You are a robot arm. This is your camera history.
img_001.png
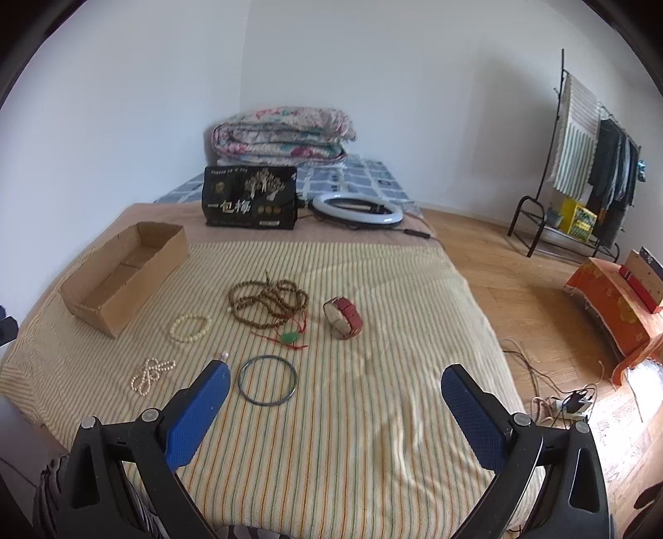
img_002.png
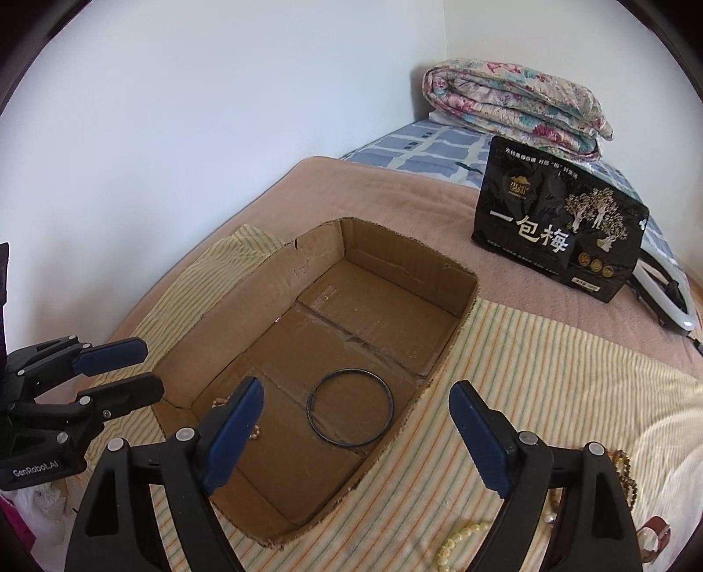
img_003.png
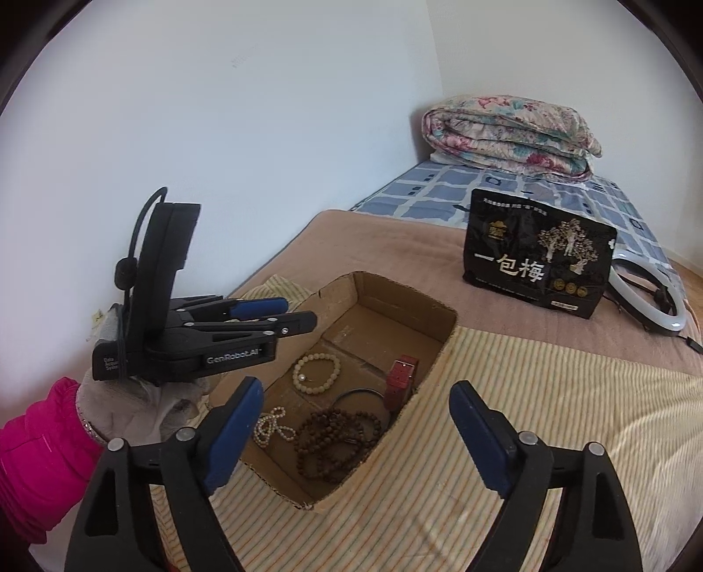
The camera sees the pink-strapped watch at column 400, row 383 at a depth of 24.1 cm.
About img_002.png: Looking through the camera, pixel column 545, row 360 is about 21.6 cm away.
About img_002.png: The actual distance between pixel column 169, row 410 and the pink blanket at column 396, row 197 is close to 42.8 cm.
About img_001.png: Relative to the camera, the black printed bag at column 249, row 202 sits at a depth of 55.2 cm.
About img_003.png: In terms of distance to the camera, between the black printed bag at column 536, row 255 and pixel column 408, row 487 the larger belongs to the black printed bag at column 536, row 255.
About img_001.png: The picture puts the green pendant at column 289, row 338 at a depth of 33.2 cm.
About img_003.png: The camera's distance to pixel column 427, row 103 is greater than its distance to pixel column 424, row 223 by 41.2 cm.
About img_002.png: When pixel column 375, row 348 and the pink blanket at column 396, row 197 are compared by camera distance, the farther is the pink blanket at column 396, row 197.
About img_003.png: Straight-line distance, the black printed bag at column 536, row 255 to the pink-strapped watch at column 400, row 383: 27.4 cm.
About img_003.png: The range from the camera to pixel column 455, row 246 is 48.7 cm.
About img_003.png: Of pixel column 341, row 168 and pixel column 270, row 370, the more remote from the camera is pixel column 341, row 168.
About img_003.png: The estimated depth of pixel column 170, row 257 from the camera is 12.5 cm.
